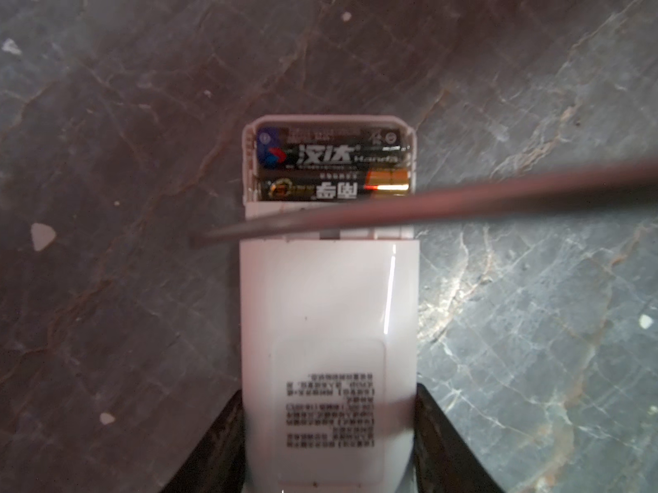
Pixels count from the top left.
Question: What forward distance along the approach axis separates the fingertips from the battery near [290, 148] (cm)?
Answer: 2.6

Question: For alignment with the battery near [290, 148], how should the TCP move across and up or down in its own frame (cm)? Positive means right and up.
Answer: [-1.0, 7.4]

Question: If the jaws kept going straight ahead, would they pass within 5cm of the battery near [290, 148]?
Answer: No

